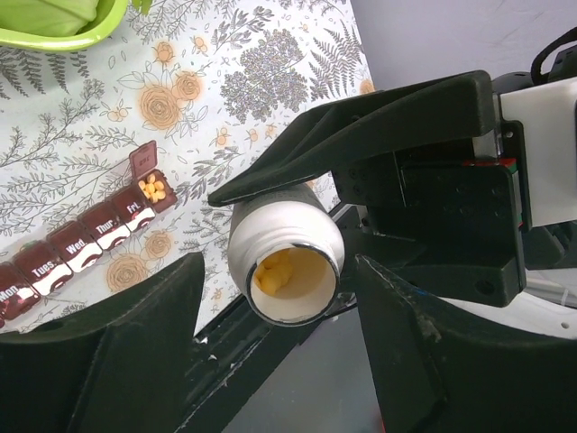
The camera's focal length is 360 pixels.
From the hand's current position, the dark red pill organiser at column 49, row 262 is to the left.
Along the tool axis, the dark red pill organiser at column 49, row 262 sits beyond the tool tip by 7.3 centimetres.
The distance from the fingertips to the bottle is 2.4 centimetres.
